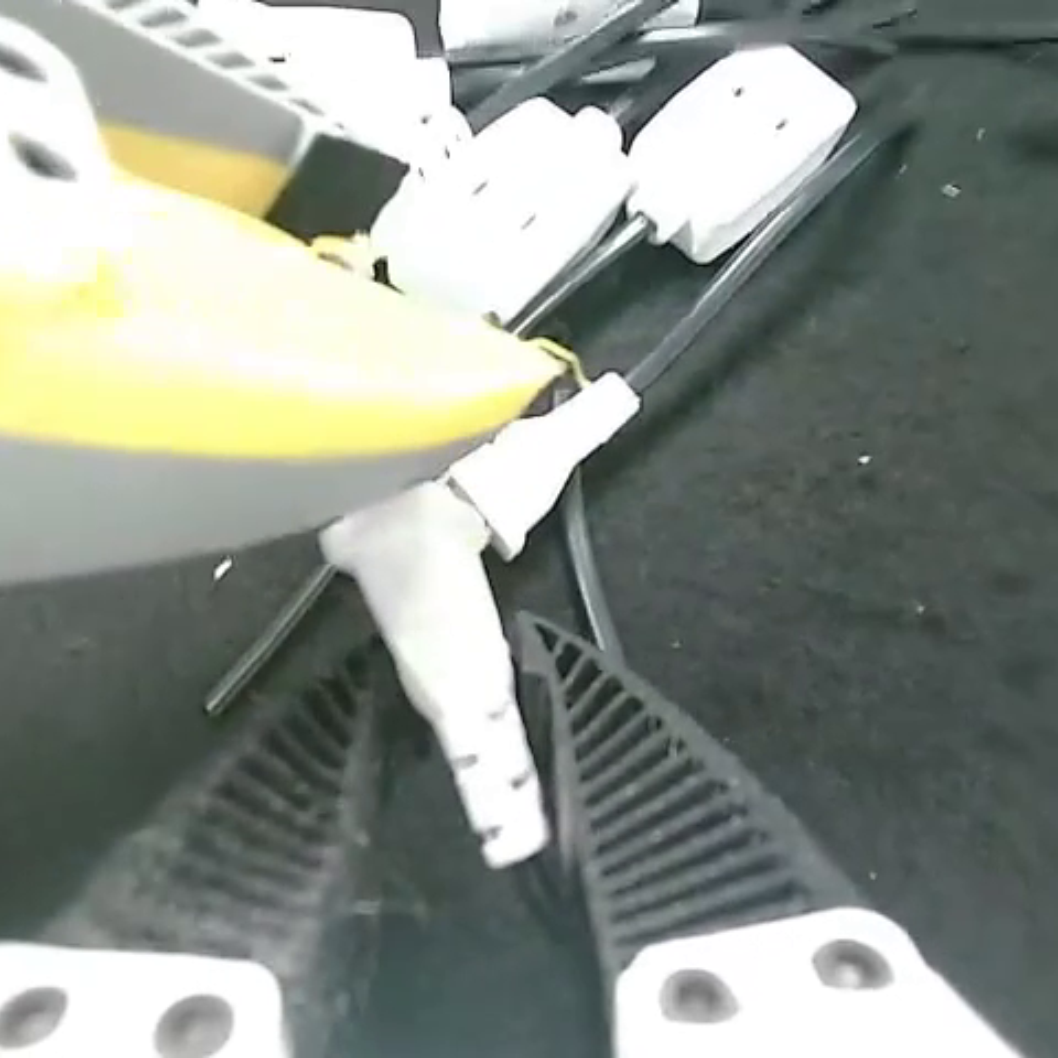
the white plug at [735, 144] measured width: 3.1 centimeters
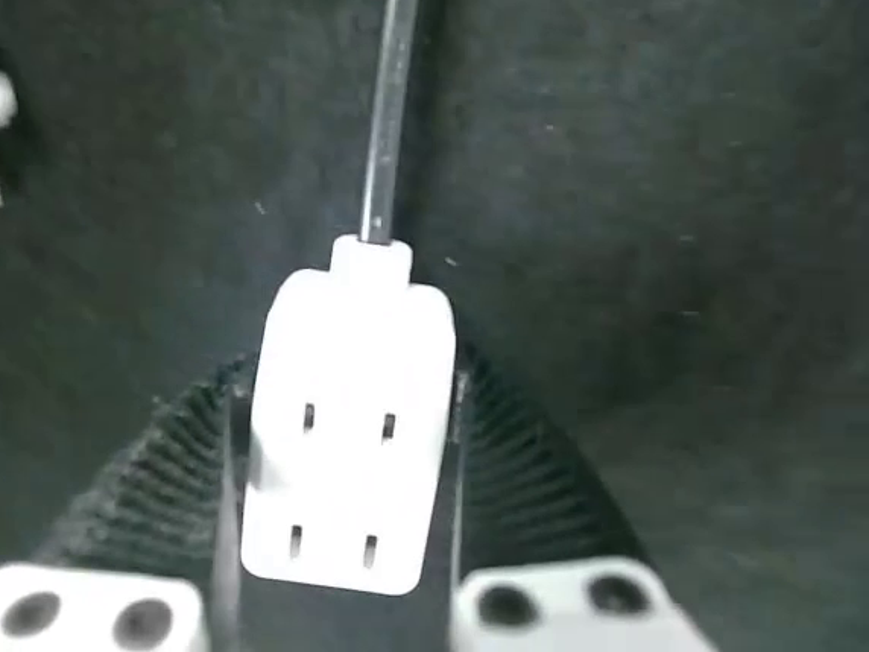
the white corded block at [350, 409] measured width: 3.2 centimeters
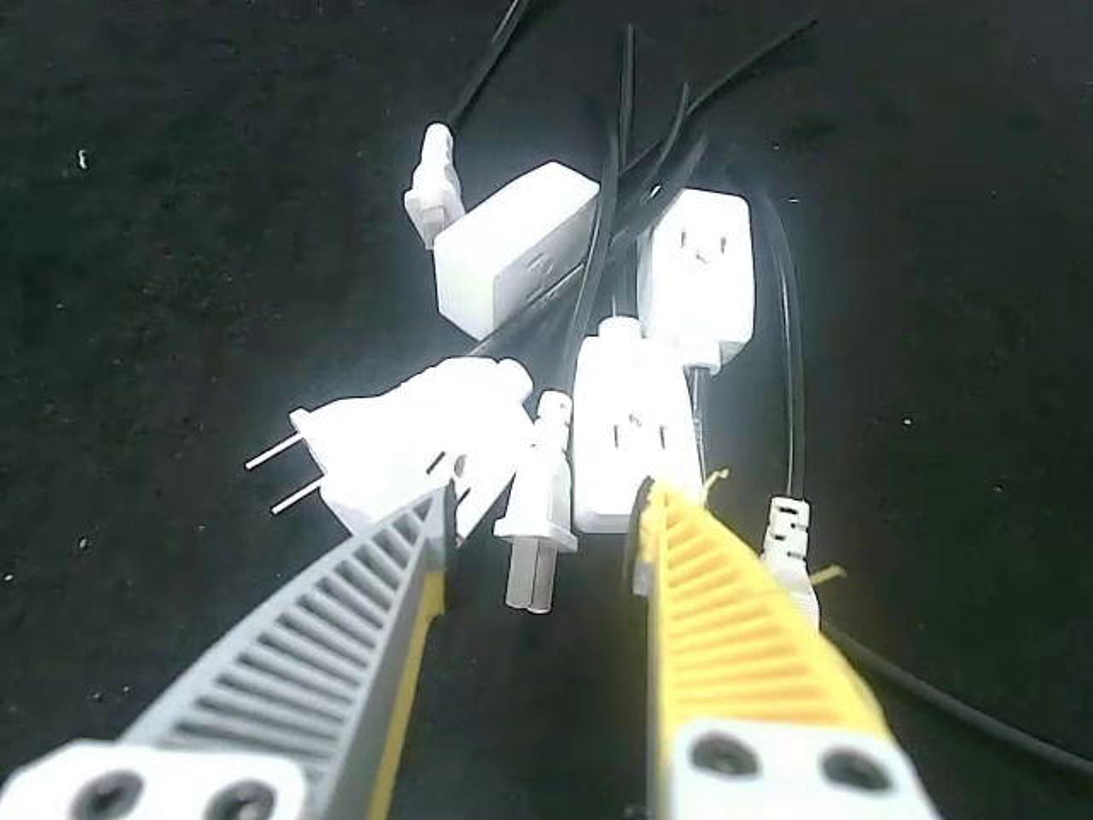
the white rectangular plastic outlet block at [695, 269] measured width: 3.3 centimeters
